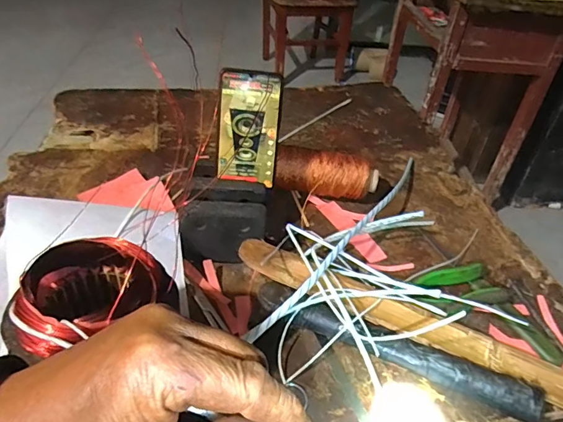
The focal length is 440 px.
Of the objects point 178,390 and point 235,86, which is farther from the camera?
point 235,86

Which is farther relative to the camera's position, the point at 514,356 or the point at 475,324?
the point at 475,324

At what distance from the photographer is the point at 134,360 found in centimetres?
17.5

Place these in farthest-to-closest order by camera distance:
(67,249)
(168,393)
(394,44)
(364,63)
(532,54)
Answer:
(364,63) > (394,44) > (532,54) > (67,249) > (168,393)

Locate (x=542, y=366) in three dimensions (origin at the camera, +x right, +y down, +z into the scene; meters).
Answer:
(0.268, 0.159, 0.450)

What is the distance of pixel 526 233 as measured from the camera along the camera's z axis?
156.8 centimetres

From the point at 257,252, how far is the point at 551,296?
0.371 m

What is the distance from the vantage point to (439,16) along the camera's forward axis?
1.452 metres

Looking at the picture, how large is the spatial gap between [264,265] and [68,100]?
1.819 ft

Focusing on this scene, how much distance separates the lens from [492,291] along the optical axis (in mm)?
510

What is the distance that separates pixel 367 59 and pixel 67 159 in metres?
2.056

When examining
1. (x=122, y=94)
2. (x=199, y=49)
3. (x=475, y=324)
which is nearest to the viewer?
(x=475, y=324)

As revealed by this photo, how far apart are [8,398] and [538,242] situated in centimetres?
168.2

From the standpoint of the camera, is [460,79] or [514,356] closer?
[514,356]

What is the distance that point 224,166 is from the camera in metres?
0.559

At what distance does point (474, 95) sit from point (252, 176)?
1.410 meters

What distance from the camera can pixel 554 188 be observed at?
164.2 centimetres

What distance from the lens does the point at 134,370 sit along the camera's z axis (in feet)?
0.571

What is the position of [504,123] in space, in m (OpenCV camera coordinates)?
(0.800, -0.315, 1.573)

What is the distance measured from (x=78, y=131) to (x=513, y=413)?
2.388 ft

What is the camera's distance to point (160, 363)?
178mm

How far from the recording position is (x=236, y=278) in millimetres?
531

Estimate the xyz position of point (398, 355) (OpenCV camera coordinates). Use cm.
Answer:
(11.7, 14.5, 43.8)
